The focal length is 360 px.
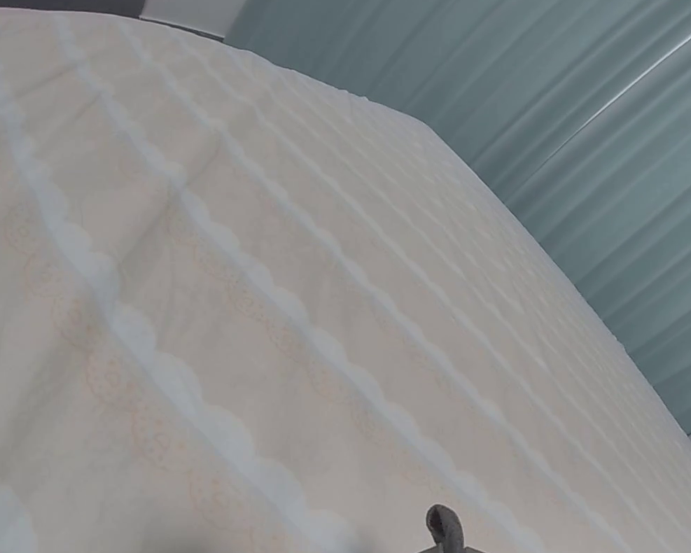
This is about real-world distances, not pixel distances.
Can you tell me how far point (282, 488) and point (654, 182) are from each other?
5.004 feet

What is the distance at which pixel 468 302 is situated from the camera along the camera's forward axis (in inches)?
13.65

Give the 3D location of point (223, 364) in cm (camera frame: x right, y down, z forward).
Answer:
(-5.3, 3.5, 15.6)

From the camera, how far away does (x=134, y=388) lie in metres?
0.127

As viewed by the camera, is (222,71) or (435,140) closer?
(222,71)

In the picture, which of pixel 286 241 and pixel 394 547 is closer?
pixel 394 547

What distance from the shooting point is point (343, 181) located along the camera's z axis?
37.2cm

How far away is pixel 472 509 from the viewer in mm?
160

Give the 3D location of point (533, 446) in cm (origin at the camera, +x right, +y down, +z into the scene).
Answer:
(14.2, 12.9, 23.2)

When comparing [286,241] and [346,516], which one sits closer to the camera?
[346,516]

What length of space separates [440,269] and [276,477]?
27.9 centimetres

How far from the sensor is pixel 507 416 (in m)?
0.241

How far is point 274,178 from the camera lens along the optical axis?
298 millimetres

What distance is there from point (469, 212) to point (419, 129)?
0.413 metres

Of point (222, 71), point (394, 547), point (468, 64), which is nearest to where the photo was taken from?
point (394, 547)

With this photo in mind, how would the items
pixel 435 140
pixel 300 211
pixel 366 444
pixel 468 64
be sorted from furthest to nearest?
pixel 468 64 → pixel 435 140 → pixel 300 211 → pixel 366 444

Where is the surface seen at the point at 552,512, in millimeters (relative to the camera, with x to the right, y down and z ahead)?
(137, 161, 186)

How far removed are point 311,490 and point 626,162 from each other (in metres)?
1.502

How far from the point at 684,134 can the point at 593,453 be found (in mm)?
1383

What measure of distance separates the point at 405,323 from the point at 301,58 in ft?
6.703

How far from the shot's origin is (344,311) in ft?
0.744

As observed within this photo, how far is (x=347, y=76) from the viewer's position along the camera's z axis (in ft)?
5.676

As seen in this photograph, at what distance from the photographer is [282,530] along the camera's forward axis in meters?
0.113
